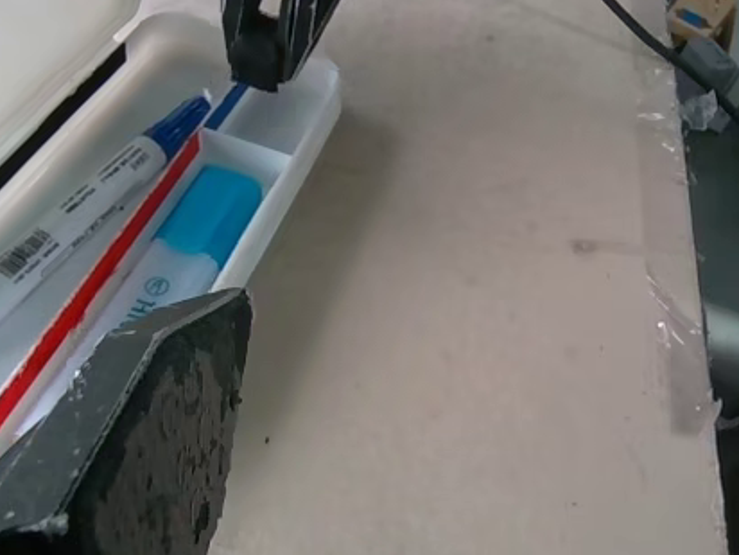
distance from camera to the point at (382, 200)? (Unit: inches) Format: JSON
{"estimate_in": 10.4}

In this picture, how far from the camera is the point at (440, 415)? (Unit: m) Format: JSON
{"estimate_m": 0.212}

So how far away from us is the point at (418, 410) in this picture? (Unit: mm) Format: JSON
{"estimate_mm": 212}

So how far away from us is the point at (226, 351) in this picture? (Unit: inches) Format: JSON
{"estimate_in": 3.7}

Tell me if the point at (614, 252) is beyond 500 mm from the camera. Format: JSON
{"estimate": false}

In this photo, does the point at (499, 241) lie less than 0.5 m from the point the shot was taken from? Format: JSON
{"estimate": true}

